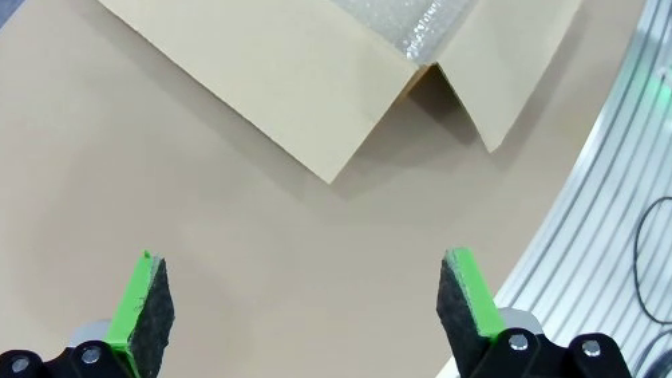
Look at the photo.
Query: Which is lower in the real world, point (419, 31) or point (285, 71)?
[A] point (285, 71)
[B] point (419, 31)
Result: [B]
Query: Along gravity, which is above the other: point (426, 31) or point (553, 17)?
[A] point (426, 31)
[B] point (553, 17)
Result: [B]
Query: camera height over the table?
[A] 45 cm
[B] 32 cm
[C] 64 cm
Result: [A]
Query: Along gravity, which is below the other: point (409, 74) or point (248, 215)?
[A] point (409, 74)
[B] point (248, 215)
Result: [B]
